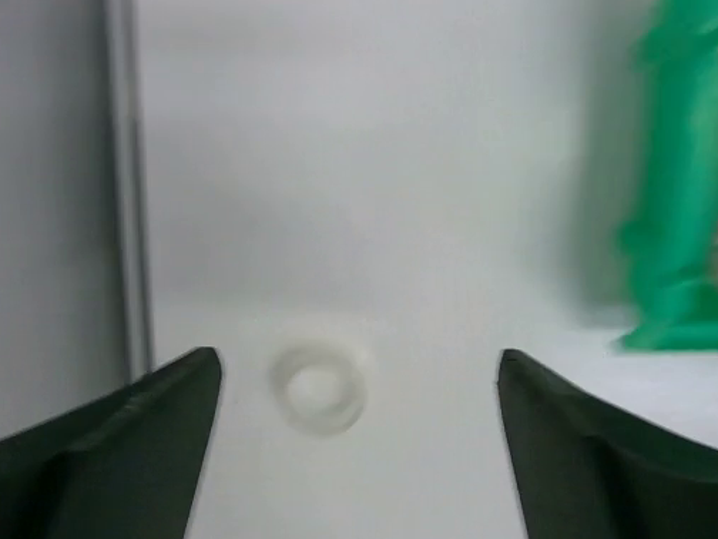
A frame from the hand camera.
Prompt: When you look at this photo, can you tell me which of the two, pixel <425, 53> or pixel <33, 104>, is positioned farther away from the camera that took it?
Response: pixel <33, 104>

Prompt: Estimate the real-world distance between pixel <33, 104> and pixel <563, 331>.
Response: Looks like 13.2 inches.

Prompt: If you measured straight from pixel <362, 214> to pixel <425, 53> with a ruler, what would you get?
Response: Somewhere around 3.4 inches.

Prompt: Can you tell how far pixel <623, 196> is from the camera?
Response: About 11.0 inches.

